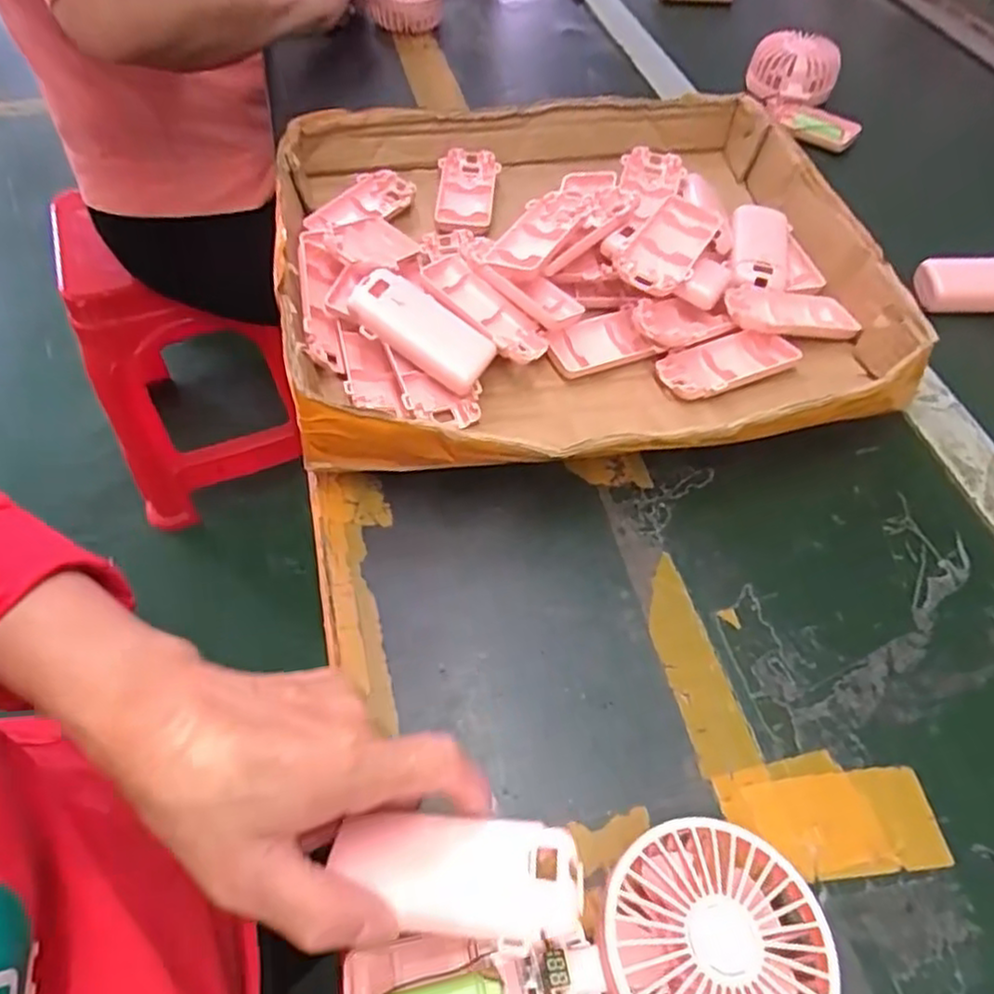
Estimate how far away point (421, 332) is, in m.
0.426
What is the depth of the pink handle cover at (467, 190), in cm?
59.1
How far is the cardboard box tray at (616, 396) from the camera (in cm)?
51.3
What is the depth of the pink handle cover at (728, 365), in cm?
47.8
